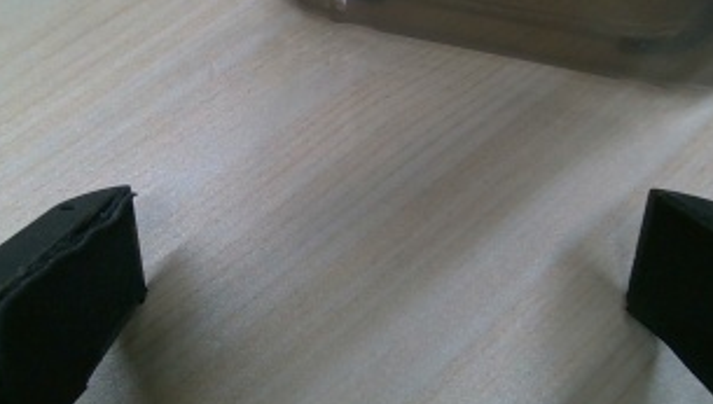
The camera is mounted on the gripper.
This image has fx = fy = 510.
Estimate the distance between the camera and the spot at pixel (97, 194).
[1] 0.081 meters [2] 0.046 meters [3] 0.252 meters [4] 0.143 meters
[1] 0.081 meters
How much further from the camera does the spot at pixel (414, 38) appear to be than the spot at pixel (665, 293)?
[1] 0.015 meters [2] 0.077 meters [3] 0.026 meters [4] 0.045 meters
[4] 0.045 meters
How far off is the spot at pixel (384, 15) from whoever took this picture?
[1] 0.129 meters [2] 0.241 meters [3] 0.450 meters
[1] 0.129 meters
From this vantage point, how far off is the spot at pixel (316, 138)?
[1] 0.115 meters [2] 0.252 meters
[1] 0.115 meters
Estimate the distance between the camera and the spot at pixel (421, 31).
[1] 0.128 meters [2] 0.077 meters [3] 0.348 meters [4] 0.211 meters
[1] 0.128 meters
